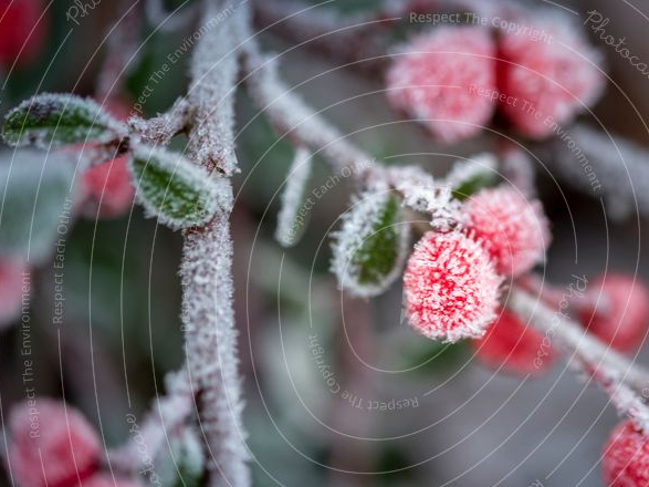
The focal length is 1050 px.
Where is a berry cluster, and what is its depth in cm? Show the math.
Pixel: (495, 80)
Edge pixels: (387, 84), (602, 75)
Size in pixels = √((602 - 387)² + (84 - 75)²) = 215 px
True size ≈ 1.7 cm
Distance = focal length × true size / size in pixels = 1050 × 1.7 / 215 = 8.3 cm
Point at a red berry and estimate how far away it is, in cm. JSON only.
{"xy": [108, 179], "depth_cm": 8.1}
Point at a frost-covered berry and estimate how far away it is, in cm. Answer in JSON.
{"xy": [446, 81], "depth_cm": 8.0}
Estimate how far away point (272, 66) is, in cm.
8.1
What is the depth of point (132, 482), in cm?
8.3
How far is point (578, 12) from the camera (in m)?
0.082
